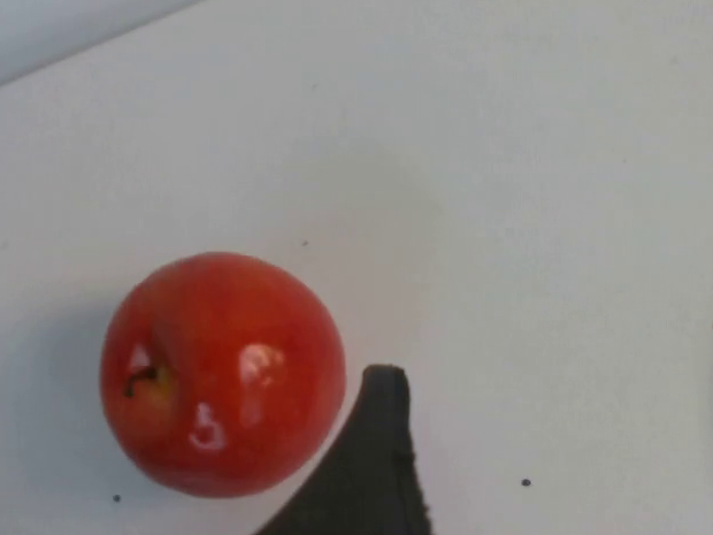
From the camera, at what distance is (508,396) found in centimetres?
27.7

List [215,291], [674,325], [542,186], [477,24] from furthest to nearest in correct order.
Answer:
[477,24], [542,186], [674,325], [215,291]

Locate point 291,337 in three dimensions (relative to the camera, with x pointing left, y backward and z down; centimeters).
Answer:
(2.0, -20.9, 2.1)

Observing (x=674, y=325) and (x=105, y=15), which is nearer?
(x=674, y=325)

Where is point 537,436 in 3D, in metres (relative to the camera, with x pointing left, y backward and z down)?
(-0.070, -0.269, 0.065)

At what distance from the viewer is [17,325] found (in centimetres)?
32.2

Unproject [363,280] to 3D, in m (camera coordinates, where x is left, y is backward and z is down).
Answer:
(-0.003, -0.306, 0.006)

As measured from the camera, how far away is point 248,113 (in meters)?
0.352

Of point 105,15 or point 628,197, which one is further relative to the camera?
point 105,15

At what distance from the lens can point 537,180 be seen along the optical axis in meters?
0.314

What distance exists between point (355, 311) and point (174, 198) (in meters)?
0.109

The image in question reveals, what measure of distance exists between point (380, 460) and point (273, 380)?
12.4cm

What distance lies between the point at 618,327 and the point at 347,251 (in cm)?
11.8

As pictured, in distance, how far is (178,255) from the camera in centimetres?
32.4

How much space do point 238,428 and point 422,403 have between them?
0.114 meters

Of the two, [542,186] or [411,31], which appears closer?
[542,186]

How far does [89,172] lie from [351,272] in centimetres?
14.7

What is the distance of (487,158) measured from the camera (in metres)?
0.323

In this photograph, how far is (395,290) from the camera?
0.302 metres

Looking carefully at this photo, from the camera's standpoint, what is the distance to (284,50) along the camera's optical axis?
36.8 cm

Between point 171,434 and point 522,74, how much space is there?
0.784 ft

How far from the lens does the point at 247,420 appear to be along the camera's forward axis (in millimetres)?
198

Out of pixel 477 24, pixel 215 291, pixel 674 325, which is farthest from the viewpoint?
pixel 477 24
